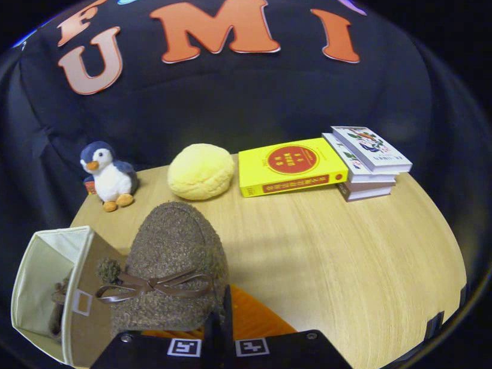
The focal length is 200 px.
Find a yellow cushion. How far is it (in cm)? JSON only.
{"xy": [200, 171], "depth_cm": 43.2}
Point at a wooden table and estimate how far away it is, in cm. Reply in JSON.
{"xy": [340, 265], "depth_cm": 29.9}
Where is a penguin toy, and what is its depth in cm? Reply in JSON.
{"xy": [108, 174], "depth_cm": 48.4}
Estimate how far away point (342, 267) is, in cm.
29.5
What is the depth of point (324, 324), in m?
0.231
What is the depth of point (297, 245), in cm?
35.4
